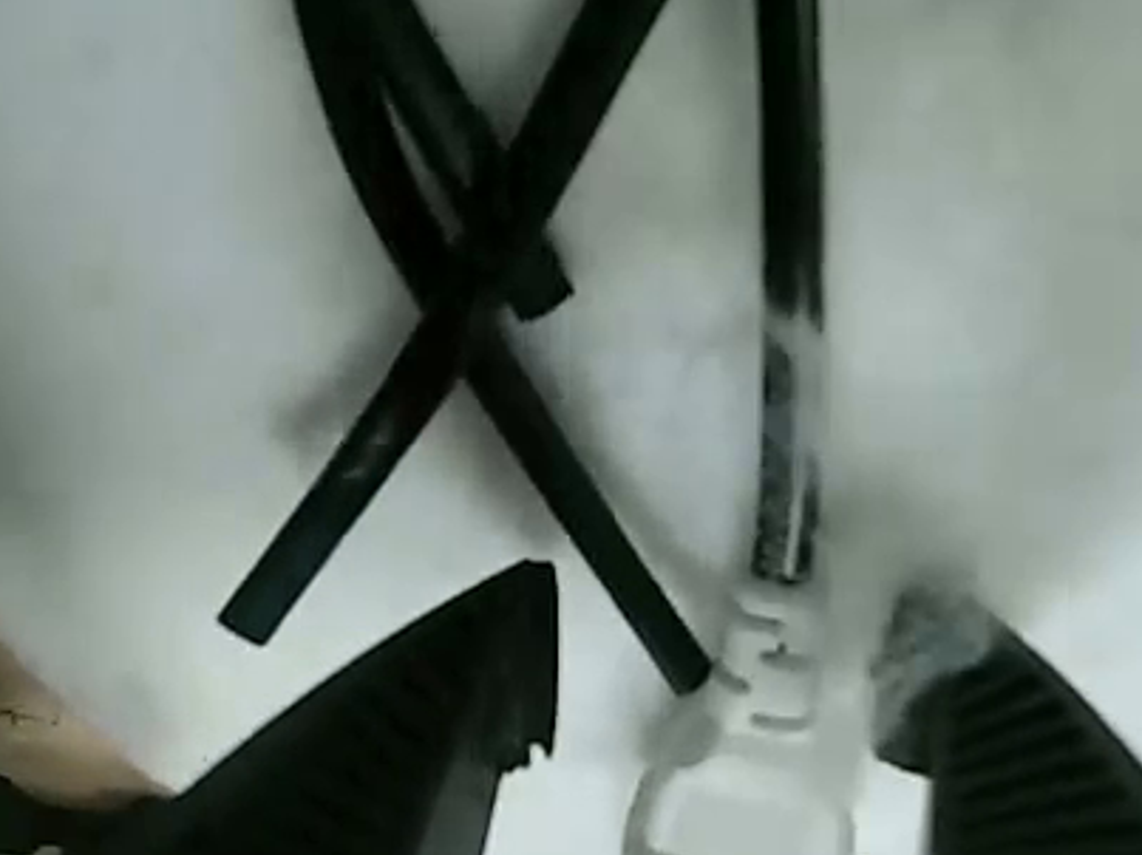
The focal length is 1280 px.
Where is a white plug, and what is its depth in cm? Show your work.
Position in the image: (743, 799)
Opposite edges: (659, 750), (854, 798)
Span in the image = sqrt((854 - 659)^2 + (798 - 750)^2) = 201 px
Actual span: about 2.0 cm
Distance from the camera = focal length * actual span / span in the image = 1280 * 2.0 / 201 = 12.7 cm
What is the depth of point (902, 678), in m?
0.118
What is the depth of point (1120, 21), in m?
0.084
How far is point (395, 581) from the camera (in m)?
0.131
